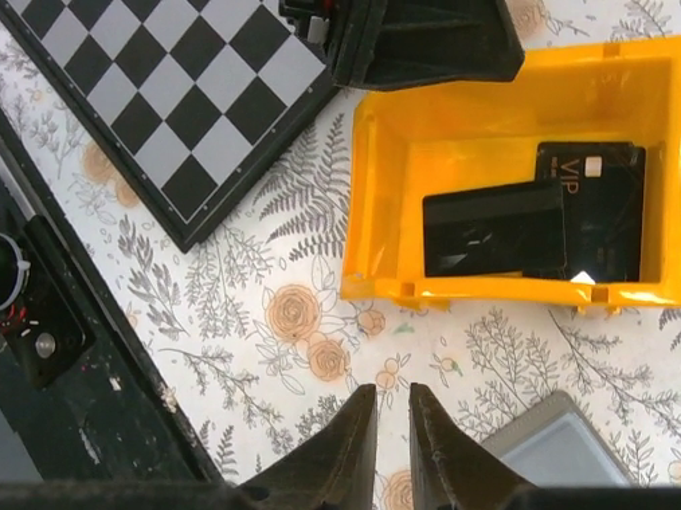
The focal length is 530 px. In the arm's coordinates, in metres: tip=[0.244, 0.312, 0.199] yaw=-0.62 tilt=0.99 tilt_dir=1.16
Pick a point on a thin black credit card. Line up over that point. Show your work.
Thin black credit card: pixel (601, 175)
Where the gripper would land: (483, 387)
Gap right in the picture ~ 0.070 m
Gap up in the picture ~ 0.121 m
Picture right, in the arm's axes = (cos(yaw), sin(yaw)) = (cos(-0.62), sin(-0.62)) = (0.814, -0.581)
Picture up, in the arm's axes = (-sin(yaw), cos(yaw)) = (0.581, 0.814)
Move = gap right * picture right + gap up * picture up = 0.070 * (0.814, -0.581) + 0.121 * (0.581, 0.814) = (0.127, 0.058) m
New position = tip + move = (0.244, 0.312) + (0.127, 0.058) = (0.371, 0.370) m
Distance to move = sqrt(0.127**2 + 0.058**2) = 0.140 m
Lined up already (within 0.02 m)? 0.140 >= 0.02, so no
